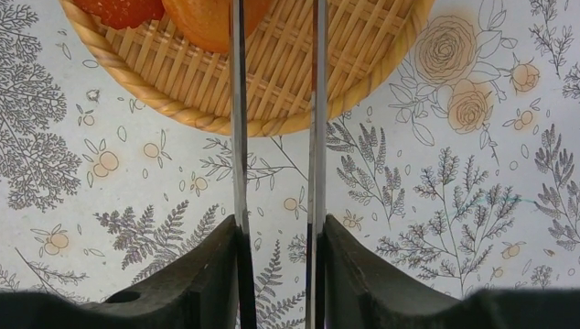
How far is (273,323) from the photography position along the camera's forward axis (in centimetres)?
27.7

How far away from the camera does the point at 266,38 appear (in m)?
0.199

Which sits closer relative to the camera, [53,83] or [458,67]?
[53,83]

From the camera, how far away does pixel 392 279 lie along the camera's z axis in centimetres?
8.6

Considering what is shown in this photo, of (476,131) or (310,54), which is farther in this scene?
(476,131)

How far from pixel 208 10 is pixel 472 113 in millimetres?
170

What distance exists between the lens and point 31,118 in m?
0.204

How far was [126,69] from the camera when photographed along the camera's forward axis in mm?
182

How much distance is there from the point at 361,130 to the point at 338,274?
0.486 feet

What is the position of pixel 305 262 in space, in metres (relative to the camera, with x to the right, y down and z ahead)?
(0.010, 0.065, 0.263)

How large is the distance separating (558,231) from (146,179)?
0.290m

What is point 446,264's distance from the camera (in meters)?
0.284

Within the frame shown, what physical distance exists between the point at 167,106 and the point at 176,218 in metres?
0.077

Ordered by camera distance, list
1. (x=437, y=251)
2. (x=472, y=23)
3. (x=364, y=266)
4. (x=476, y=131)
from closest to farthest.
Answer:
(x=364, y=266)
(x=472, y=23)
(x=476, y=131)
(x=437, y=251)

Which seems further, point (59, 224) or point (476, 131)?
point (476, 131)

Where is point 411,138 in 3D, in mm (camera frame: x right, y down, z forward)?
(74, -16, 245)

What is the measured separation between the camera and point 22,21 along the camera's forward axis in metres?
0.188

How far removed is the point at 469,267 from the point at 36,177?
11.42 inches

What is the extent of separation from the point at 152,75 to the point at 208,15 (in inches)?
1.70

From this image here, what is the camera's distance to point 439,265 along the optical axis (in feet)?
0.929

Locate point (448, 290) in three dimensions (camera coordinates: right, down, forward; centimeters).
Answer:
(11.8, 9.4, 29.3)

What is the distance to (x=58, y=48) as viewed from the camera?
195 mm

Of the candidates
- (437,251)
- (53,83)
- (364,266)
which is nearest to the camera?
(364,266)
